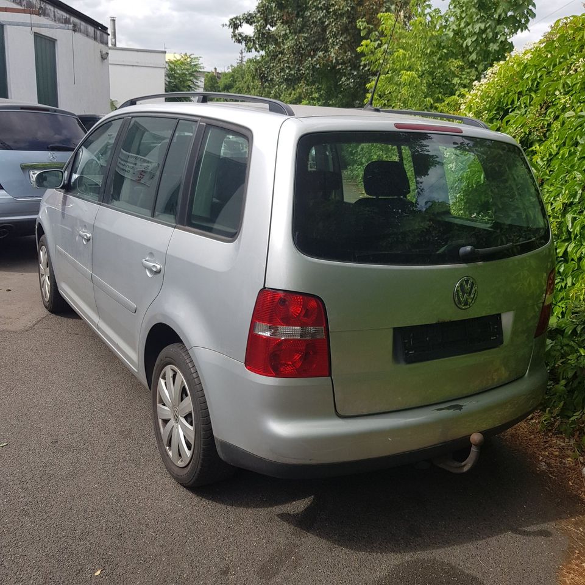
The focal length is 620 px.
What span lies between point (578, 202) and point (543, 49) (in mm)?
1555

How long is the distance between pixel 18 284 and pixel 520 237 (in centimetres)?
553

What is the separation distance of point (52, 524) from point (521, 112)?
4.35 meters

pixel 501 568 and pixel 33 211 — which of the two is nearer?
pixel 501 568

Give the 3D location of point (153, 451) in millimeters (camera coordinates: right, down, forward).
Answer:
(-761, 875, 3412)

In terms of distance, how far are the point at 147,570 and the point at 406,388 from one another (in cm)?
128

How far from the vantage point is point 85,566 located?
251 cm

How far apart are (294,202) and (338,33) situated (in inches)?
839

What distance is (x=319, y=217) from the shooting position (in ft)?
7.88

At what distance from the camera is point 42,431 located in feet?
11.7

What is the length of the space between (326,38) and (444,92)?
15031 millimetres

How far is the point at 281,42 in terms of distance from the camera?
23.9 m

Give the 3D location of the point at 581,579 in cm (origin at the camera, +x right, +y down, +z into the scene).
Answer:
(120, 119, 258)

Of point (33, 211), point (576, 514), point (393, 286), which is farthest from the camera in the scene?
point (33, 211)

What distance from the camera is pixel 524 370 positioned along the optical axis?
9.81 feet

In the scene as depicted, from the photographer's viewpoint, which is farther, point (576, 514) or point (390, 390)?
point (576, 514)

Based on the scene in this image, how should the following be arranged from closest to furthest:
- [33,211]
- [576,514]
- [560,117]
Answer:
[576,514] → [560,117] → [33,211]

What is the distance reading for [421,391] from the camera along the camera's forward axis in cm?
258

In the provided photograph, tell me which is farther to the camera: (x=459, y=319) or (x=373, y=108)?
(x=373, y=108)

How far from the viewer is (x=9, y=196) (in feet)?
24.1

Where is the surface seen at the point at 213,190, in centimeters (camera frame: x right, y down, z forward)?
(-36, -47, 284)

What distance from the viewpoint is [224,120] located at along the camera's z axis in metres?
2.87

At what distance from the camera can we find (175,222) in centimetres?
304
